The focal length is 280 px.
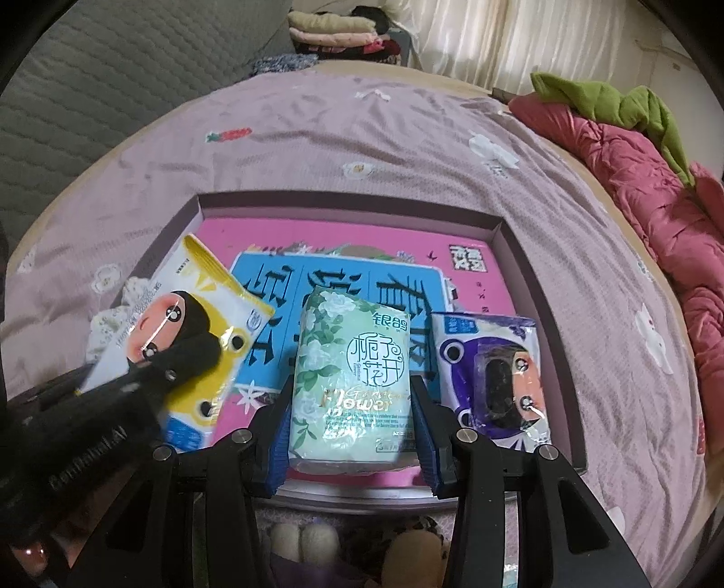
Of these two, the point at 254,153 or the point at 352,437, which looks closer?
the point at 352,437

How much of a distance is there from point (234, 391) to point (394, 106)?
56.0cm

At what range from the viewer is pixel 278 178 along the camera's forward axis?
11.05 inches

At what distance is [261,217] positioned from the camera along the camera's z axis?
24.1 centimetres

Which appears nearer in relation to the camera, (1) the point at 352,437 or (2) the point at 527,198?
(1) the point at 352,437

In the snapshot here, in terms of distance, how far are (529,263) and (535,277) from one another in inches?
0.58

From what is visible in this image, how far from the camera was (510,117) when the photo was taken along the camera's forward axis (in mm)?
466

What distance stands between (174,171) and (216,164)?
0.064 meters

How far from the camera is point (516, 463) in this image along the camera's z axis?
0.064 m

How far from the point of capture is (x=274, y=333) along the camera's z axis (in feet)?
0.560

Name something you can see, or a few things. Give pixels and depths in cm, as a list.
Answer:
- purple wipes pack (492, 375): 13.7 cm
- box (520, 253): 20.2 cm
- pale green tissue pack (353, 375): 10.3 cm

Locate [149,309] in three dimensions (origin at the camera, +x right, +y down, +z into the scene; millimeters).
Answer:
(-106, 0, 114)

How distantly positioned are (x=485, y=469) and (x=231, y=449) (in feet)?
0.231

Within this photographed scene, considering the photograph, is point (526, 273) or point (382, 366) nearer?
point (382, 366)

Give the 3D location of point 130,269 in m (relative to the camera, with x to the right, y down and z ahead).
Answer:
(-0.207, -0.037, 0.192)

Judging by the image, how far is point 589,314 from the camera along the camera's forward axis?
0.200 meters

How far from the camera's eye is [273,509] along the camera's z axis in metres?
0.108

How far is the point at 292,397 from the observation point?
3.92 inches
